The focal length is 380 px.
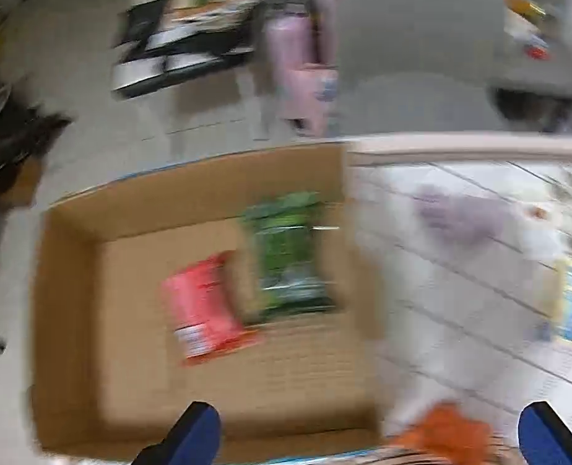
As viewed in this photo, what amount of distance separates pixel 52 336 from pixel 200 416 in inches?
13.18

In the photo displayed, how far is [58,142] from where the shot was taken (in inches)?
63.25

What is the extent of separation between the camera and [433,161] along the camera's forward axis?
424mm

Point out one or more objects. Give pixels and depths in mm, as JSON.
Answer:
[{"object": "red packet", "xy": [200, 307], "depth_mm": 367}, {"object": "cardboard box", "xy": [67, 307], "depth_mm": 376}, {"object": "green packet", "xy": [287, 260], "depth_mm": 350}, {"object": "grey chair", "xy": [426, 28], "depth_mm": 714}]

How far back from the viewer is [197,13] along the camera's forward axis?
1.033 m

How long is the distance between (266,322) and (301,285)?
0.062 meters

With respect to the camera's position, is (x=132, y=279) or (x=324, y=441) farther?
(x=132, y=279)

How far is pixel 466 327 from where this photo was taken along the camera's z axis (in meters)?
0.347

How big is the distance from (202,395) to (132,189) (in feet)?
0.717

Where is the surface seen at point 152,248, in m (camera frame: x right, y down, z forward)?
(-0.160, 0.014, 0.434)

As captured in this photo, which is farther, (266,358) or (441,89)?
(441,89)

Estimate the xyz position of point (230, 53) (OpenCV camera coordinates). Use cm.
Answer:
(-17.3, -49.5, 96.8)

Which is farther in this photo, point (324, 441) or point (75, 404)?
point (75, 404)

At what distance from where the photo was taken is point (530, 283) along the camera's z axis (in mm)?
351

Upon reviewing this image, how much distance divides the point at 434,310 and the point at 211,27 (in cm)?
100.6

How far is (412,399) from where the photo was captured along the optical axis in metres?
0.330

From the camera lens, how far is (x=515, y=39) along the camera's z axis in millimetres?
805

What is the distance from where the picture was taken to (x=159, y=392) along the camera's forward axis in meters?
0.368
